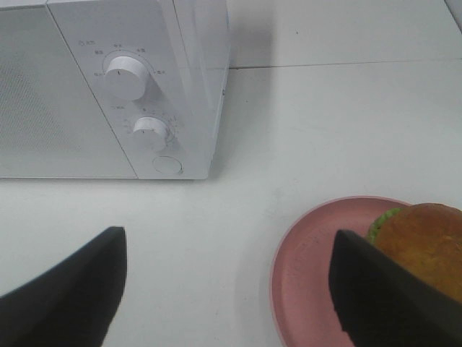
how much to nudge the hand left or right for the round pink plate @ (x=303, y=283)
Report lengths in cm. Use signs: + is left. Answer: -7.8
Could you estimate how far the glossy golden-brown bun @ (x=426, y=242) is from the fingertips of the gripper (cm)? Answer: 22.1
